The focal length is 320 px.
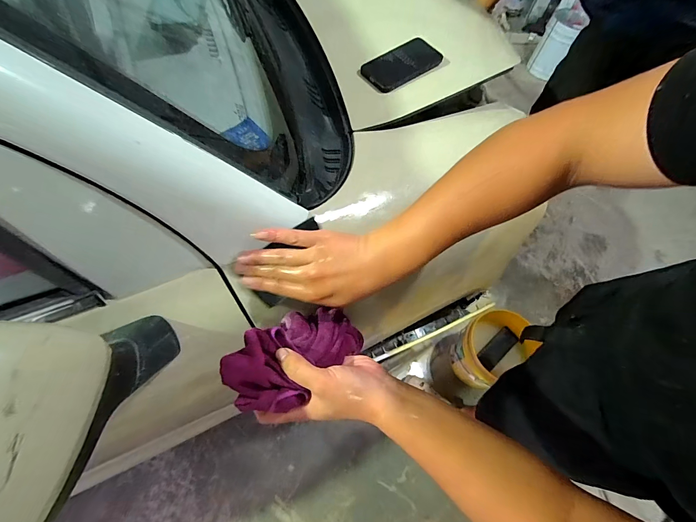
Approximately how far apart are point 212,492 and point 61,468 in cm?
102.9

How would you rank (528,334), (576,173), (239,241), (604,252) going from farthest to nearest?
(604,252), (528,334), (239,241), (576,173)

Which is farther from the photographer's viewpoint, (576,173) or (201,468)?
(201,468)

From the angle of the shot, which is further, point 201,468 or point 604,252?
point 604,252

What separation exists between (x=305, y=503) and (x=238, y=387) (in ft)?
3.124

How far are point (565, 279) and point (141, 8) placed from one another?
1720 millimetres

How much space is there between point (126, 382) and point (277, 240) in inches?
7.72

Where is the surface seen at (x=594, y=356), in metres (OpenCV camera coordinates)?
(0.358, 0.139, 0.472)

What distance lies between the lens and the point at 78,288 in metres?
0.322

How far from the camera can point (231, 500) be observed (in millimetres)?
1020

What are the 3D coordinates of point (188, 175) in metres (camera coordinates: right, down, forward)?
(-0.154, -0.083, 0.314)

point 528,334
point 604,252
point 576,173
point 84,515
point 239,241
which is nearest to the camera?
point 576,173

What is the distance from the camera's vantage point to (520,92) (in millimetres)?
2051

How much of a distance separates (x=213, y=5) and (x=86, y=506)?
1354 mm

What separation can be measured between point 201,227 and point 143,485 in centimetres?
111.6

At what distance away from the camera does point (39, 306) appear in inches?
12.63

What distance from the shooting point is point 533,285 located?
4.575 ft

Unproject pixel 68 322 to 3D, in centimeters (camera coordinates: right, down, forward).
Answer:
(-28.3, 6.2, 32.9)

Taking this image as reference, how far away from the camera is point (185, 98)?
1.590ft

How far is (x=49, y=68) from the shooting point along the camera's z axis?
0.228m

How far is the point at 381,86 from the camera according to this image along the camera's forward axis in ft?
1.937

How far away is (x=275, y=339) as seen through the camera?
1.175 ft

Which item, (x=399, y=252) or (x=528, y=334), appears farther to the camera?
(x=528, y=334)
